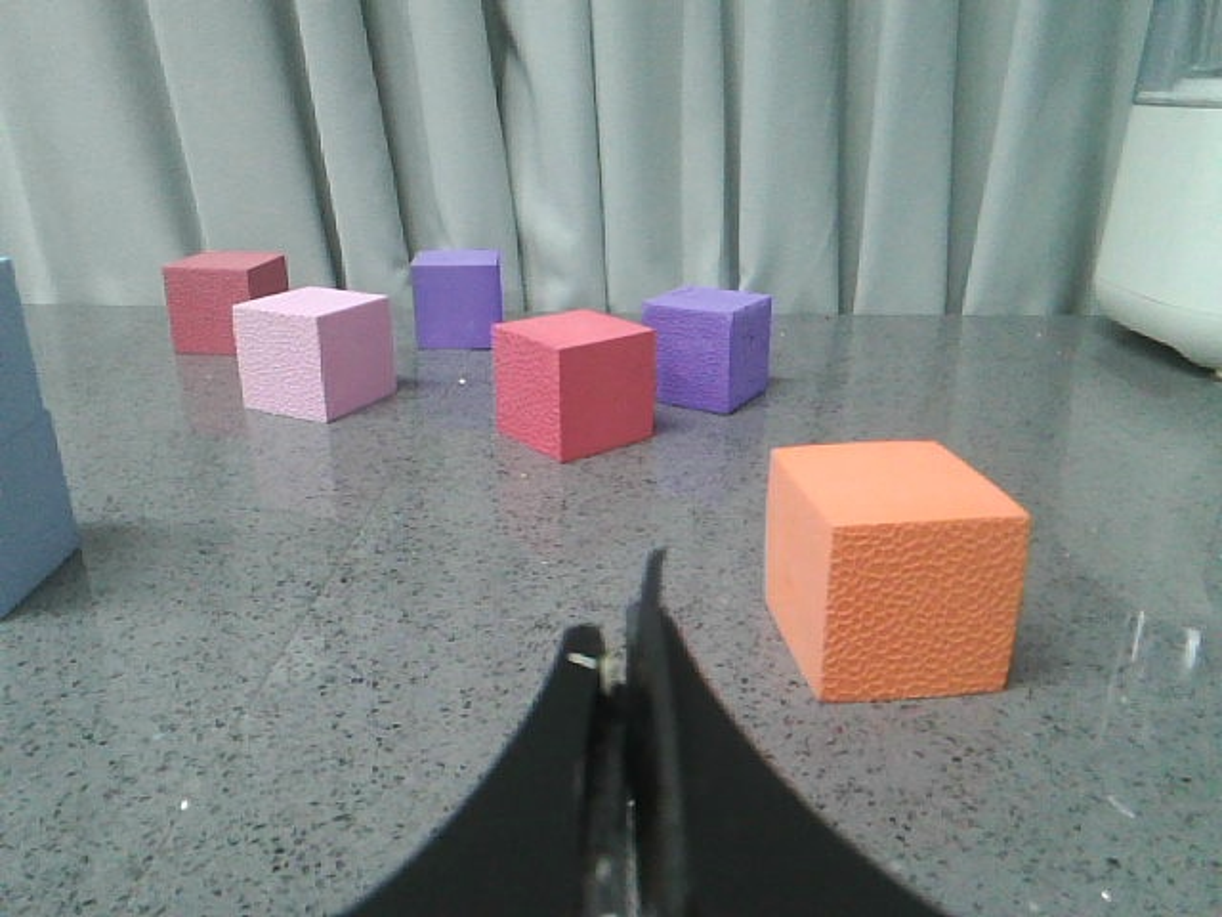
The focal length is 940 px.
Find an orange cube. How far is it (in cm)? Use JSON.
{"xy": [892, 562], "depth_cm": 26.8}
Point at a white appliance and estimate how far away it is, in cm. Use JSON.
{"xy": [1165, 191], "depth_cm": 59.3}
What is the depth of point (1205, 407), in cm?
54.9
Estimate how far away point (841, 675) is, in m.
0.280
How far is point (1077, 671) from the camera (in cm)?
30.1
